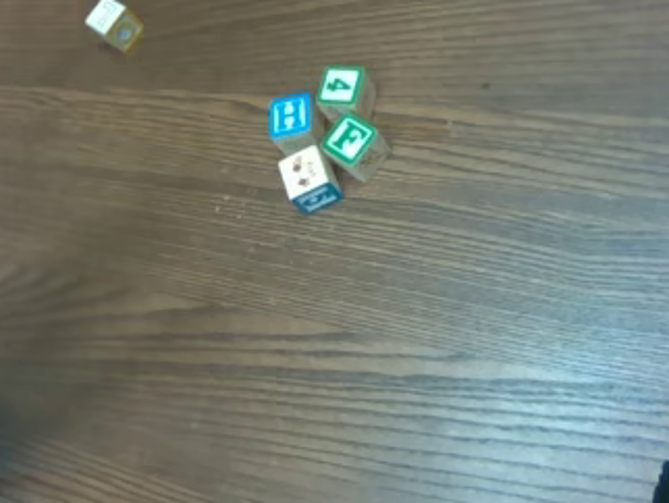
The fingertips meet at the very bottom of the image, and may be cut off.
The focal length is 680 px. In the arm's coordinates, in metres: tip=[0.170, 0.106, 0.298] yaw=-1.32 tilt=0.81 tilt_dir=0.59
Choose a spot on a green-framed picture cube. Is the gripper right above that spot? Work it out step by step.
Green-framed picture cube: pixel (345, 96)
Where the gripper would land: (519, 467)
Gap right in the picture ~ -0.095 m
Gap up in the picture ~ 0.235 m
Picture right, in the arm's axes = (cos(yaw), sin(yaw)) = (cos(-1.32), sin(-1.32)) = (0.248, -0.969)
Picture up, in the arm's axes = (-sin(yaw), cos(yaw)) = (0.969, 0.248)
Move = gap right * picture right + gap up * picture up = -0.095 * (0.248, -0.969) + 0.235 * (0.969, 0.248) = (0.204, 0.150) m
Goal = tip + move = (0.170, 0.106) + (0.204, 0.150) = (0.374, 0.256) m
Length of the move = sqrt(0.204**2 + 0.150**2) = 0.253 m
Lined up (within 0.02 m)? 0.253 >= 0.02, so no
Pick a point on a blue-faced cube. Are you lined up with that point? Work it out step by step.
Blue-faced cube: pixel (312, 188)
Where the gripper would land: (519, 467)
Gap right in the picture ~ -0.117 m
Gap up in the picture ~ 0.171 m
Picture right, in the arm's axes = (cos(yaw), sin(yaw)) = (cos(-1.32), sin(-1.32)) = (0.248, -0.969)
Picture up, in the arm's axes = (-sin(yaw), cos(yaw)) = (0.969, 0.248)
Move = gap right * picture right + gap up * picture up = -0.117 * (0.248, -0.969) + 0.171 * (0.969, 0.248) = (0.137, 0.156) m
Goal = tip + move = (0.170, 0.106) + (0.137, 0.156) = (0.307, 0.262) m
Length of the move = sqrt(0.137**2 + 0.156**2) = 0.208 m
Lined up (within 0.02 m)? 0.208 >= 0.02, so no
